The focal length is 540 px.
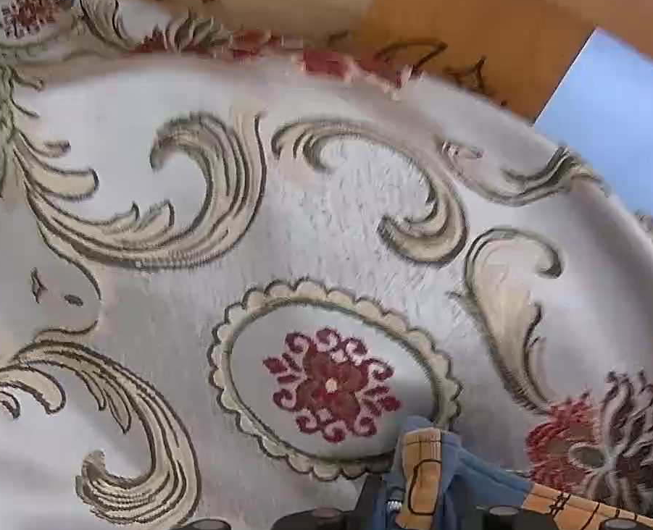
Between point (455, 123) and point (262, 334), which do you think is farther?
point (455, 123)

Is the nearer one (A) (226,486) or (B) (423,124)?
(A) (226,486)

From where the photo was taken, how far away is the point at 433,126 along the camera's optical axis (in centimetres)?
20.5

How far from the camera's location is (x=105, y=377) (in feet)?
0.591

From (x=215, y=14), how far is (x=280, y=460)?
314 millimetres

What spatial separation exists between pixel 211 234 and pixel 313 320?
4.7 centimetres

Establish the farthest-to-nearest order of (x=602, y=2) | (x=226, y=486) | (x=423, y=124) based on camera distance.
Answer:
1. (x=602, y=2)
2. (x=423, y=124)
3. (x=226, y=486)

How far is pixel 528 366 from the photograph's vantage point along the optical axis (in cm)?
18.6

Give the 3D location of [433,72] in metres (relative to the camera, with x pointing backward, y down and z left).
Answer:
(-0.330, -0.128, -0.065)

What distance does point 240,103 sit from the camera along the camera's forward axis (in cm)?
19.2

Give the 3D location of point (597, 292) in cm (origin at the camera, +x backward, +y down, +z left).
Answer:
(-19.4, 0.8, -10.7)

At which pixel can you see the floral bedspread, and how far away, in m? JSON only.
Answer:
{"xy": [132, 262], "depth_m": 0.187}

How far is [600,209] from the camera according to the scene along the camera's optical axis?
0.205 metres

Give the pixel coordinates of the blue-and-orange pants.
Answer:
(417, 486)

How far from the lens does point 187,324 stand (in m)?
0.185

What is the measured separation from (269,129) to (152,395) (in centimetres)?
10.3

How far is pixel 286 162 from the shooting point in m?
0.189

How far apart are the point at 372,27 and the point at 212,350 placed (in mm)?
240

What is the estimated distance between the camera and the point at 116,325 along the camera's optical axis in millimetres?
188
